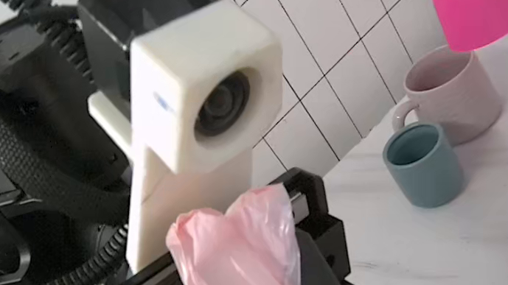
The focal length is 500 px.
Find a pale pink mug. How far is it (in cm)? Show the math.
Pixel: (455, 96)
Edge pixels: (404, 84), (502, 107)
Size in pixels = sqrt((502 - 404)^2 + (107 - 84)^2) = 101 px
Physical size ≈ 12.3 cm
Distance = focal length * physical size / size in pixels = 500 * 12.3 / 101 = 60.9 cm
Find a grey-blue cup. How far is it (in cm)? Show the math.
Pixel: (420, 158)
Edge pixels: (405, 127), (443, 204)
Size in pixels = sqrt((443 - 405)^2 + (204 - 127)^2) = 86 px
Physical size ≈ 9.8 cm
Distance = focal length * physical size / size in pixels = 500 * 9.8 / 86 = 57.0 cm
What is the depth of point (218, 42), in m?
0.113
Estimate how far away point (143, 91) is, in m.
0.116
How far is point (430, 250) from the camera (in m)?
0.564
